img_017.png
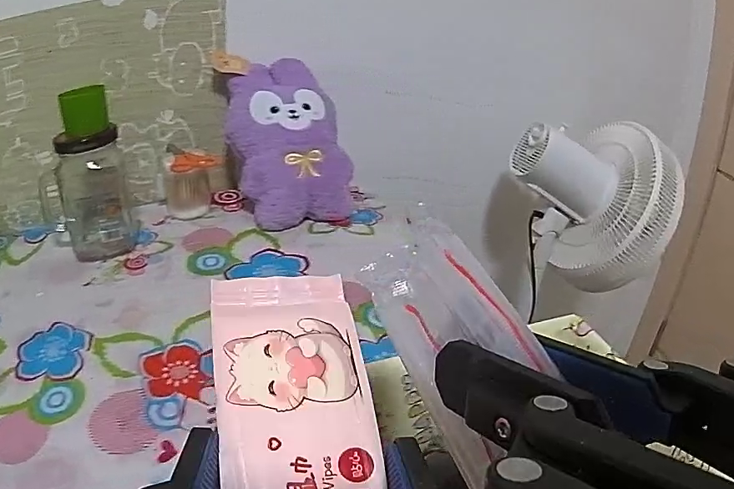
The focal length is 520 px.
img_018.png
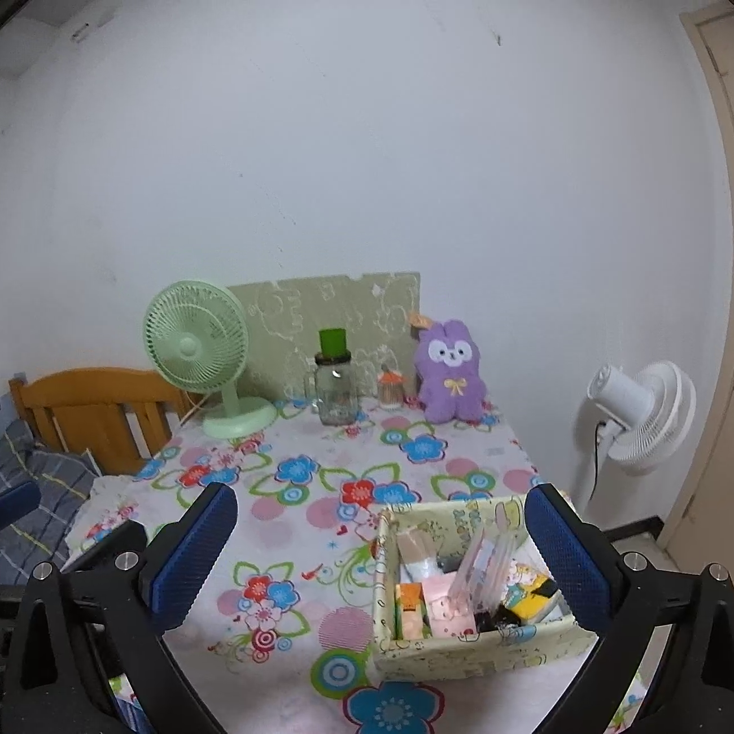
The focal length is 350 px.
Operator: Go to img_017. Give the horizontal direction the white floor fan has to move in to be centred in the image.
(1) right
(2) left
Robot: (2) left
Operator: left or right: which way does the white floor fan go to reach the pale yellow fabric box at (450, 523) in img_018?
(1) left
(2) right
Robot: (1) left
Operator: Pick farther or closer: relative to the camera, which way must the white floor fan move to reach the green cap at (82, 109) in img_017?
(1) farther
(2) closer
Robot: (2) closer
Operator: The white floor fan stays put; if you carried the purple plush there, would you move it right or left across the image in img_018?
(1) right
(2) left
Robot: (1) right
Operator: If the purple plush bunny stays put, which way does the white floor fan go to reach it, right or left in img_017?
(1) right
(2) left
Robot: (2) left
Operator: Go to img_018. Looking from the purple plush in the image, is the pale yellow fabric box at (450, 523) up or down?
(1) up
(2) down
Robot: (2) down
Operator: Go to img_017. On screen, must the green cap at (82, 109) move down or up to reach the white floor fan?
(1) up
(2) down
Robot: (2) down
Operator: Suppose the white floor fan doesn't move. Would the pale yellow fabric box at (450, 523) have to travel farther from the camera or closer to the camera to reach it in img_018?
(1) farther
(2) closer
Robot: (1) farther
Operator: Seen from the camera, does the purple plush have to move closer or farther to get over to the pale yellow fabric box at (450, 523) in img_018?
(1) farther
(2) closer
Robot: (2) closer
